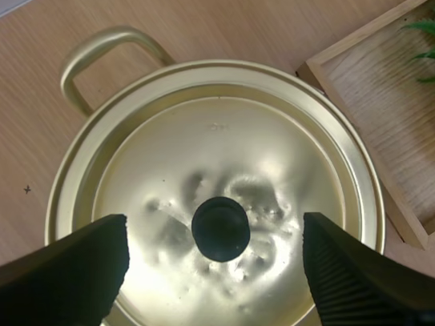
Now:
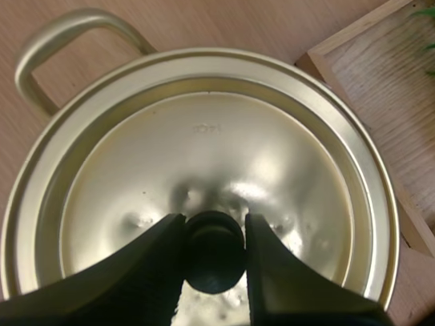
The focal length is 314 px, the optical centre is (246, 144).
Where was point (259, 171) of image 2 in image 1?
[263, 164]
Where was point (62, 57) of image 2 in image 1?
[90, 67]
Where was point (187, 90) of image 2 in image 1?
[200, 94]
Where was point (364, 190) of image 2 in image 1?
[353, 181]
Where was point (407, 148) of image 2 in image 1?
[400, 149]
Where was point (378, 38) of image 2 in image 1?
[372, 49]
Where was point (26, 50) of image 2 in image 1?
[70, 61]
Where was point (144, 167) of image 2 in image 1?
[163, 159]
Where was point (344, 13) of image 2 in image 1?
[342, 26]
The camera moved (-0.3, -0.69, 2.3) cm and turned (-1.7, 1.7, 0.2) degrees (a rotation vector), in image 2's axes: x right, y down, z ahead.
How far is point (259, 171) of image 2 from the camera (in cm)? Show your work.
Match in image 1: (263, 164)
Lens distortion: small
Corrected for the turn = (263, 164) rotated by (1.7, -1.7, -0.2) degrees = (254, 155)
Disparity in y = 155 - 171 = -16 px
Pixels from centre = 155 - 144 = 11 px
Depth = (focal length * move down - pixels from centre * move ahead) / disparity = (314 * (-0.69) - 11 * 2.3) / (-16) = (-216.66 - 25.3) / (-16) = -241.96 / (-16) = 15.1 cm
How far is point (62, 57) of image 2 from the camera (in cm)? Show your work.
Match in image 1: (90, 67)
Lens distortion: small
Corrected for the turn = (90, 67) rotated by (1.7, -1.7, -0.2) degrees = (77, 56)
Disparity in x = 77 - 62 = 15 px
Pixels from centre = 77 - 246 = -169 px
Depth = (focal length * move right - pixels from centre * move ahead) / disparity = (314 * (-0.3) - (-169) * 2.3) / 15 = (-94.2 - (-388.7)) / 15 = 294.5 / 15 = 19.6 cm
